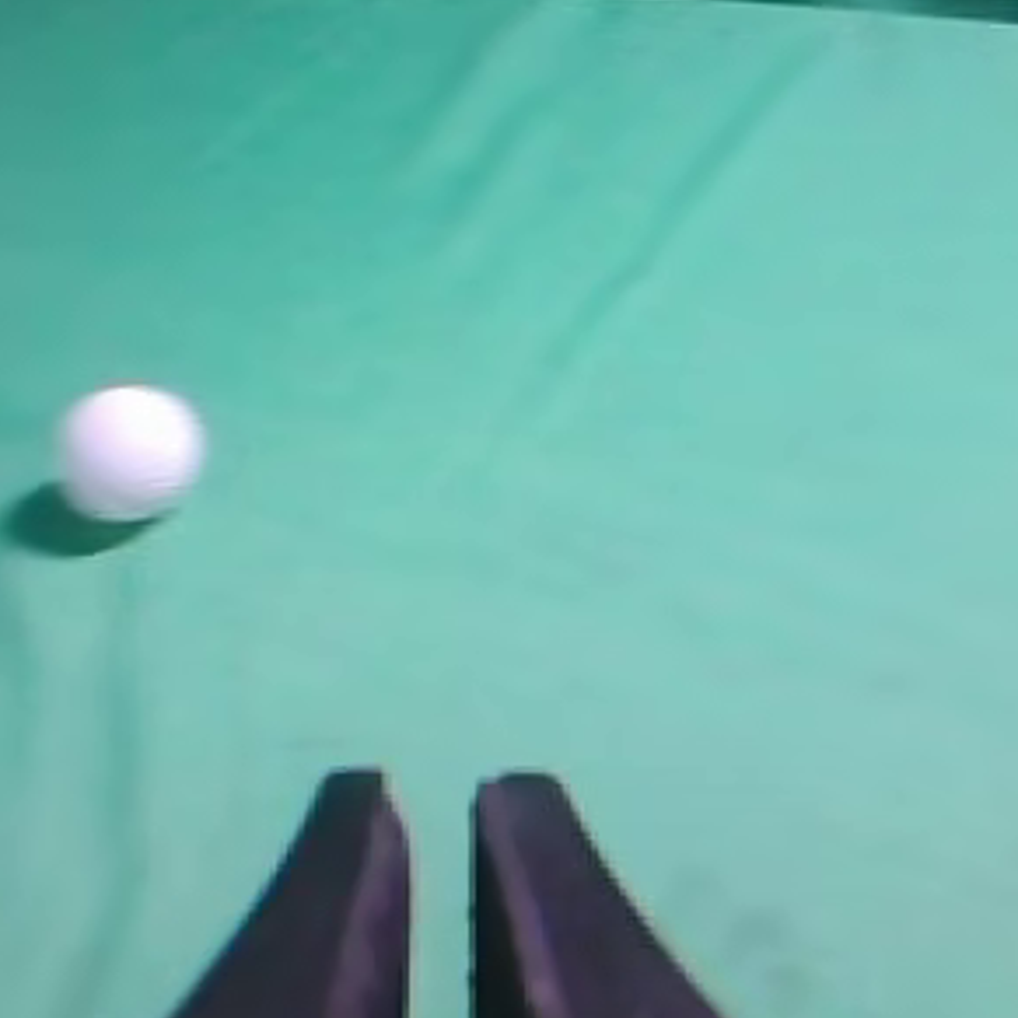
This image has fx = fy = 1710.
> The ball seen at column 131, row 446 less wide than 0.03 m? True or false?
false
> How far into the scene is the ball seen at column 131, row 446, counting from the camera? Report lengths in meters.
About 0.500 m.
